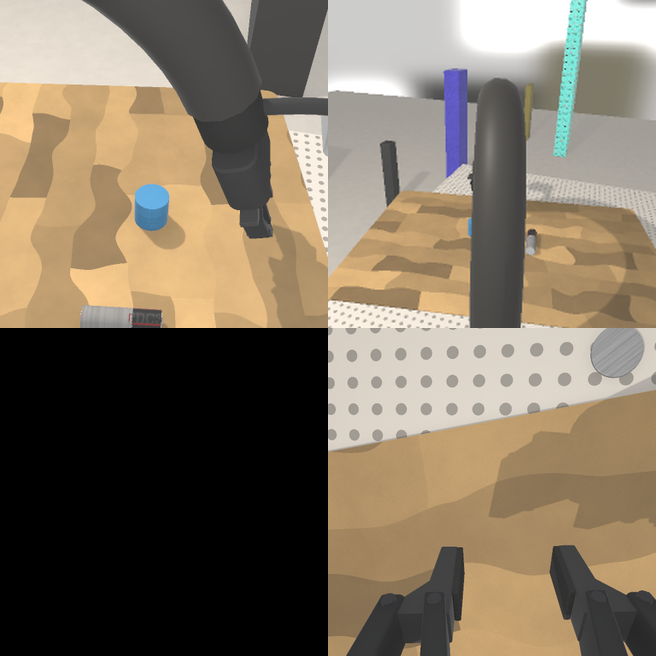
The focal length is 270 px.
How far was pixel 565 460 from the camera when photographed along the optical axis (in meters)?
0.14

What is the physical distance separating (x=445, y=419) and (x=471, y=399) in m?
0.02

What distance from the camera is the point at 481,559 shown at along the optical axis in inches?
5.88

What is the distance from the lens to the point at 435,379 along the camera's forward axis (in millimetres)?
142

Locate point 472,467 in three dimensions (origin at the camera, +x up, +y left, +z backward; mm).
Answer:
(13, 11, -144)

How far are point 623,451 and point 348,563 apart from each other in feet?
0.55

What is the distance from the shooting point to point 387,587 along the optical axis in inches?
6.22

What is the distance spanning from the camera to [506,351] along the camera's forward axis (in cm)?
13.6

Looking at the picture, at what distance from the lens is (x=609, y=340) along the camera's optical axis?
129 millimetres

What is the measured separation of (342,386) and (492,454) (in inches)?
3.70

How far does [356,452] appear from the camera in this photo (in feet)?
0.49

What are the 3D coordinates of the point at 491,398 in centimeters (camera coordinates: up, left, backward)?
(4.9, 0.1, -14.0)

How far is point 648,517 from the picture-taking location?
0.449ft

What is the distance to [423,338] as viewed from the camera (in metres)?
0.14

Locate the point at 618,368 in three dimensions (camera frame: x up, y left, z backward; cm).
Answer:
(5.8, -6.0, -13.0)
